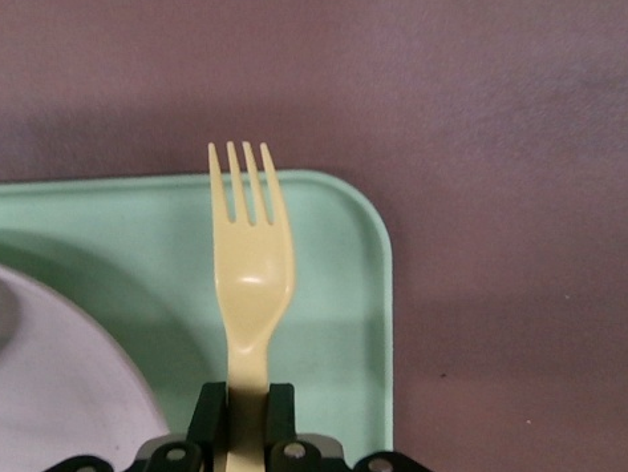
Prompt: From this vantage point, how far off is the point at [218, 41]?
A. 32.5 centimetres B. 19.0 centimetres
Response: B

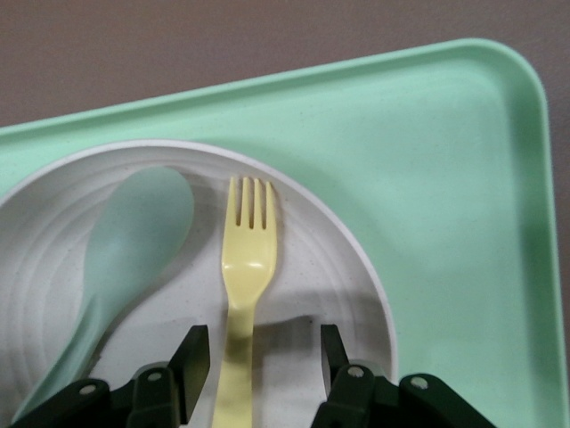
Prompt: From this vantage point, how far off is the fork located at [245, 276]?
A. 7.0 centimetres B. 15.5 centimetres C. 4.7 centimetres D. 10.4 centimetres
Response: B

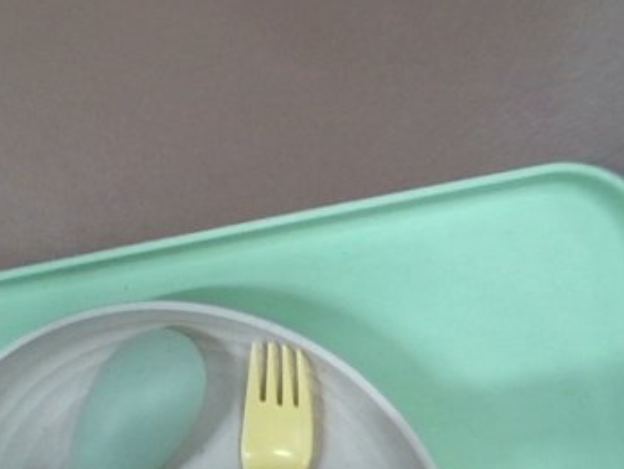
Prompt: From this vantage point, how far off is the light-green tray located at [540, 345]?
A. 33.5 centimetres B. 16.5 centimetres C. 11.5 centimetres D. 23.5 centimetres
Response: D

